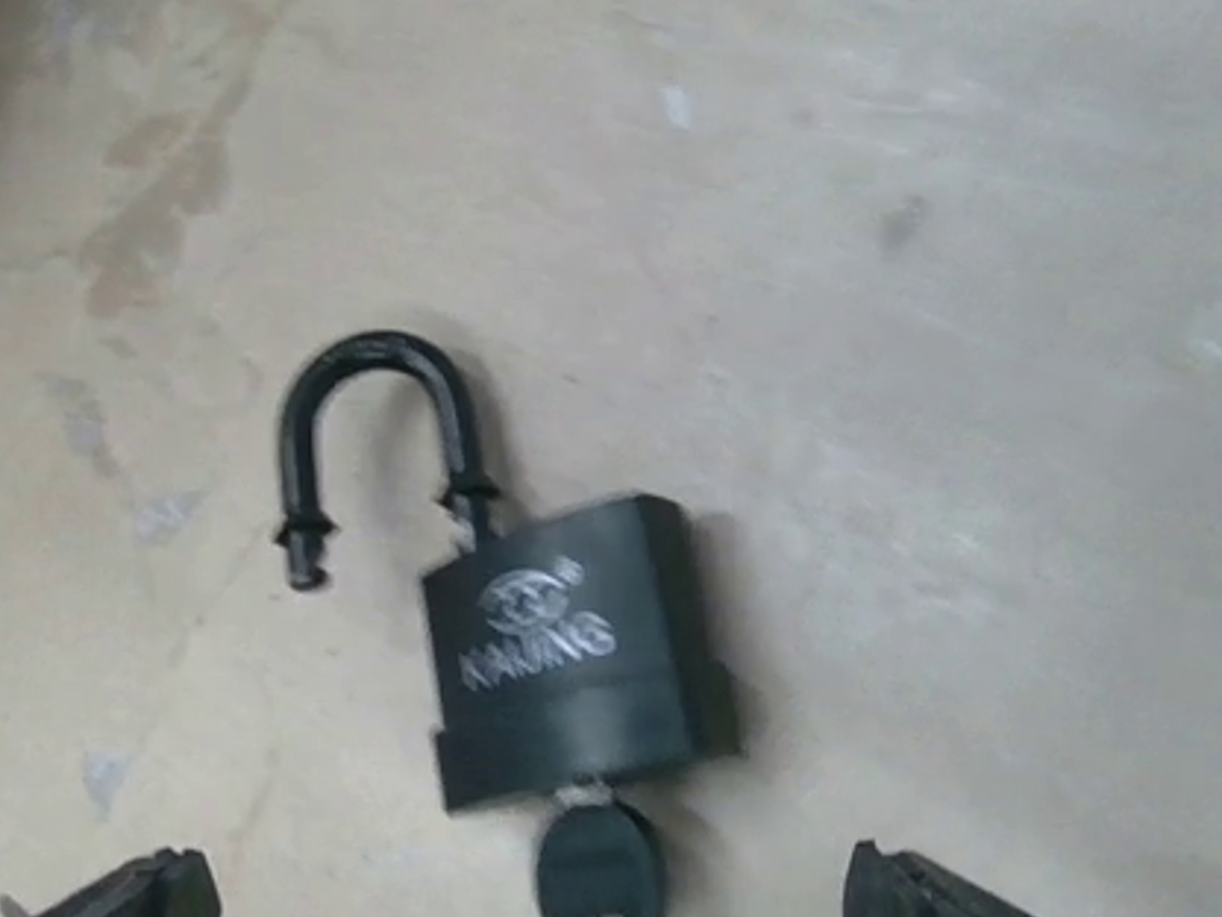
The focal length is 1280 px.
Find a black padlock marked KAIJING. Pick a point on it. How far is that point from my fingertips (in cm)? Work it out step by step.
Where the fingertips would meet: at (530, 852), depth ≈ 14.8 cm
Black padlock marked KAIJING: at (588, 698), depth ≈ 21.6 cm
Ahead = object depth - fingertip depth = 21.6 - 14.8 = 6.8 cm
Right of the fingertips ≈ 0.9 cm
Down from the fingertips ≈ -1.4 cm
Total distance = √(ahead² + right² + down²) = √(6.8² + 0.9² + (-1.4)²) = 7.0 cm
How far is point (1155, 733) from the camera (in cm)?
19.4
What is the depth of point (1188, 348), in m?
0.193
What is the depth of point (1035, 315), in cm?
20.5
